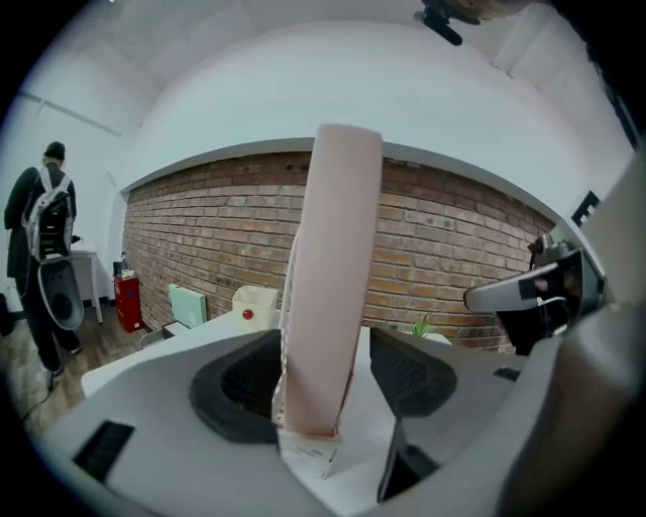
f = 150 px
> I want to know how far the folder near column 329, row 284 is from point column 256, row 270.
675 millimetres
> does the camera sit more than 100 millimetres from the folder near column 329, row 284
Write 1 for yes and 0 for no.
0
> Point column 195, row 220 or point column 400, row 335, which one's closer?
point column 400, row 335
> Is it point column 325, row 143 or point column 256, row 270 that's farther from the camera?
point column 256, row 270
